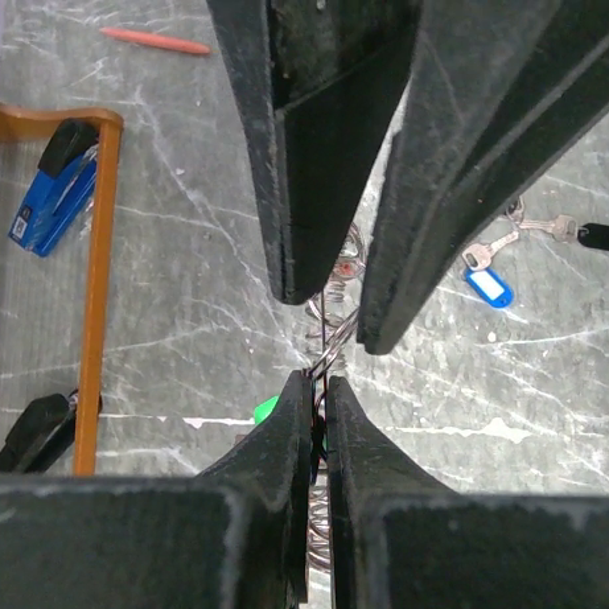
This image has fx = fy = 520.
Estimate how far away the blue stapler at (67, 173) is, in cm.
55.7
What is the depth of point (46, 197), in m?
0.532
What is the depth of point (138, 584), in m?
0.030
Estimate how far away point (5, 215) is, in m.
0.596
